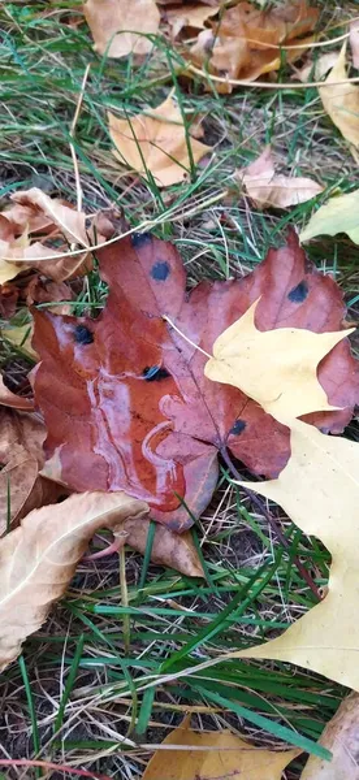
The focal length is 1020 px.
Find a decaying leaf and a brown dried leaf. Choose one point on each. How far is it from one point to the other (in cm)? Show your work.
Decaying leaf: at (215, 758), depth ≈ 39.9 cm
Brown dried leaf: at (156, 143), depth ≈ 60.1 cm
Offset across the image ≈ 29.1 cm
Depth offset = 60.1 - 39.9 = 20.2 cm
Distance = √(offset across the image² + depth offset²) = √(29.1² + 20.2²) = 35.4 cm
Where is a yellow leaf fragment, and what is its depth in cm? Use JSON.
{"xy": [273, 365], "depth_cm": 44.6}
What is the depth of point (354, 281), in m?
0.544
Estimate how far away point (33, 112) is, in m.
0.613
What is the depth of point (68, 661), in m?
0.430
